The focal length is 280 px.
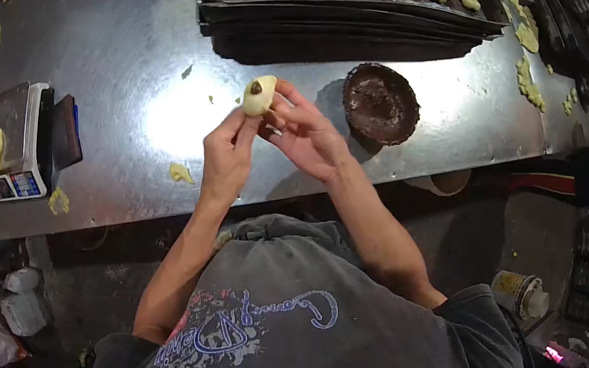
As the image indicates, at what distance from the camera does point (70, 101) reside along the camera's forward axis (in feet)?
1.883

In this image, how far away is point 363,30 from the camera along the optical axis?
0.628 metres

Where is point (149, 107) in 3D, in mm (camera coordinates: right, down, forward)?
(-363, -198, 622)

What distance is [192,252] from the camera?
0.348 meters

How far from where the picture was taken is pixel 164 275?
13.49 inches

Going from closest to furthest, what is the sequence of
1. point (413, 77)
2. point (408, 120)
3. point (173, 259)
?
point (173, 259) < point (408, 120) < point (413, 77)

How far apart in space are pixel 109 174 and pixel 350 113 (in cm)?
61.5

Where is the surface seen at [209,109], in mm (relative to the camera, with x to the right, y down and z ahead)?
(-205, -183, 646)

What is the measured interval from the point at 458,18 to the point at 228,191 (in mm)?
767

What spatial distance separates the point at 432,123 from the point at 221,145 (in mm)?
644

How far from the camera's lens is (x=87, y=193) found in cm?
59.8

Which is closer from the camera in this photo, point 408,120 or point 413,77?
point 408,120

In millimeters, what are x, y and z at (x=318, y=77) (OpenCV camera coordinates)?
(66, -273, 683)

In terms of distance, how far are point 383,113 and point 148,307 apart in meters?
0.680

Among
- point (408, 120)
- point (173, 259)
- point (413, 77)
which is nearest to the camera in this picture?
point (173, 259)

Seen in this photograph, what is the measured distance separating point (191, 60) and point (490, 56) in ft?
3.295

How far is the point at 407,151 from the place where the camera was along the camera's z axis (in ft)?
2.346

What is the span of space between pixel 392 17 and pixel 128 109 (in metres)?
0.720

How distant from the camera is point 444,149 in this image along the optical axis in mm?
742

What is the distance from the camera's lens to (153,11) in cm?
62.5

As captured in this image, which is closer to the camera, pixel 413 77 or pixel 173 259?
pixel 173 259

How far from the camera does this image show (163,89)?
63.0cm
